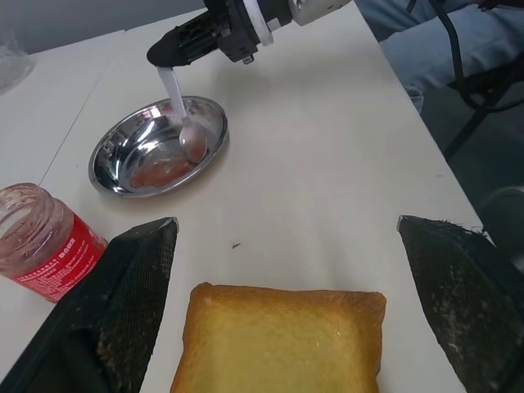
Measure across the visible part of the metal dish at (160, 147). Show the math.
Physical size ≈ 14.1 cm
Endpoints: (89, 176), (227, 121)
Size in pixels = √((227 - 89)² + (176 - 121)²) = 149 px
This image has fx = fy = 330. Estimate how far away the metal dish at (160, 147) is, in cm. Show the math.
Depth = focal length · physical size / size in pixels = 330 · 14.1 / 149 = 31.2 cm
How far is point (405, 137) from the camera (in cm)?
29.0
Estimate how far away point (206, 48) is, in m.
0.273
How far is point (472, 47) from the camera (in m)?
0.715
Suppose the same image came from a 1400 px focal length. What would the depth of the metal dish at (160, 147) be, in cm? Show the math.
Depth = focal length · physical size / size in pixels = 1400 · 14.1 / 149 = 132.5 cm
